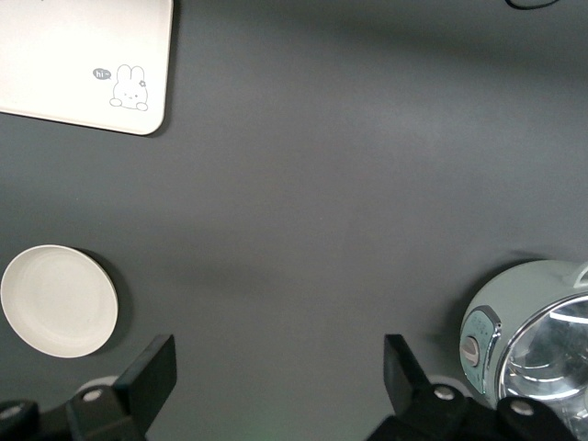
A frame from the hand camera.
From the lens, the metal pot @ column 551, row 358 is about 53.2 cm away.
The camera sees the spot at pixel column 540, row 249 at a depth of 54.3 cm.
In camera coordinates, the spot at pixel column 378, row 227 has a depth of 55.0 cm.
